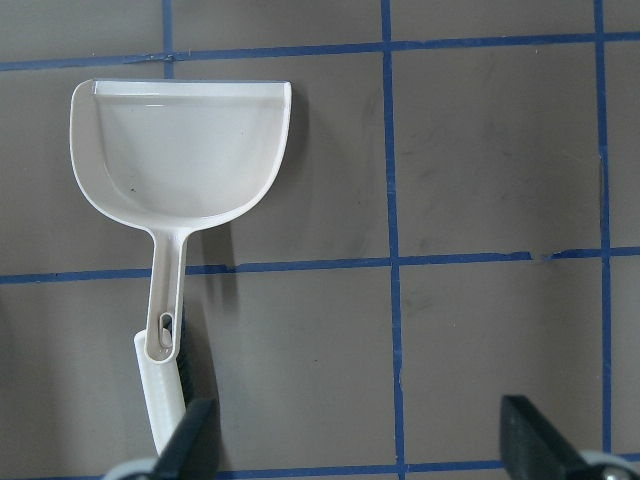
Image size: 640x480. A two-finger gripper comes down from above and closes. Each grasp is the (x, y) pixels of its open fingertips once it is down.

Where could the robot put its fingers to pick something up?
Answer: [[138, 208], [138, 237]]

